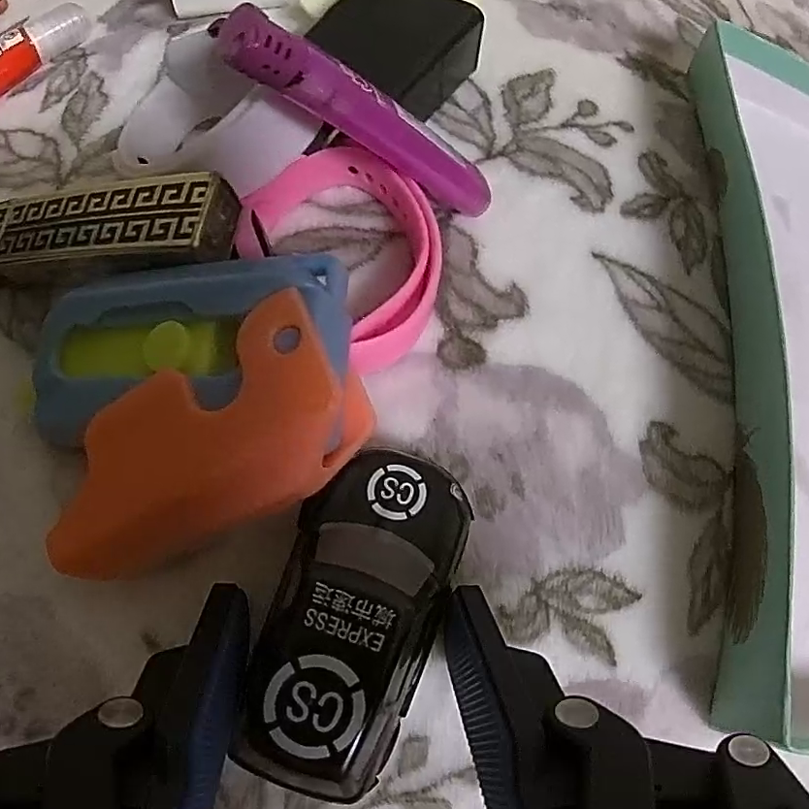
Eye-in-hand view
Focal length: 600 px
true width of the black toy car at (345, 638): 0.030 meters.
